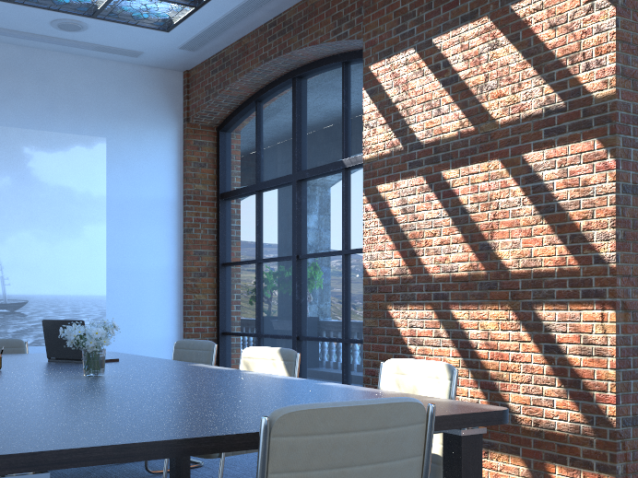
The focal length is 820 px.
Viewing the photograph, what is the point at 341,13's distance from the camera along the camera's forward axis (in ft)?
23.5

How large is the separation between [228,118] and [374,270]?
3.98m

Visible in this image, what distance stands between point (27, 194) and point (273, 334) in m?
3.07

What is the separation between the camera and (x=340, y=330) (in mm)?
7738

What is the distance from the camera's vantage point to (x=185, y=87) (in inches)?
389

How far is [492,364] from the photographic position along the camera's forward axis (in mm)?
5360

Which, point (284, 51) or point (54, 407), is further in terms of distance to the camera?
point (284, 51)

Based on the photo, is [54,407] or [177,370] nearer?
[54,407]

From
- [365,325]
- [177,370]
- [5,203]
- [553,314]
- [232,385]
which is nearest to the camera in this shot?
[232,385]

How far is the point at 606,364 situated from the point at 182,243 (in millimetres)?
6159

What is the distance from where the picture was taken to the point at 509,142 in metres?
5.35

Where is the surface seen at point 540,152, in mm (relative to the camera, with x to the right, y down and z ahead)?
(1365, -528, 5127)

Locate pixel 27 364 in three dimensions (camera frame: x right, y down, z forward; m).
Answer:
(-1.85, 0.79, 5.09)

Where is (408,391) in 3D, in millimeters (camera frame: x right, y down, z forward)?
(424, 721, 3813)

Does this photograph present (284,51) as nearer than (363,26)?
No

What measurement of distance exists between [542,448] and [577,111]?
6.68 ft

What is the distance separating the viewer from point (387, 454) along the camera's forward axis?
7.13 ft

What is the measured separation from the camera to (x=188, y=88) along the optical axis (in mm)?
9877

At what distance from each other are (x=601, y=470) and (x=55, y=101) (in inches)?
275

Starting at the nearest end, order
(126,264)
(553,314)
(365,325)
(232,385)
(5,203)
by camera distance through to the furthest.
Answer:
(232,385), (553,314), (365,325), (5,203), (126,264)

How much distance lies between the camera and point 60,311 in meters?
8.95

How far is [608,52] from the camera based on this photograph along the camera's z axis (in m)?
4.75

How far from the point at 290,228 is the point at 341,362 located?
1651 millimetres
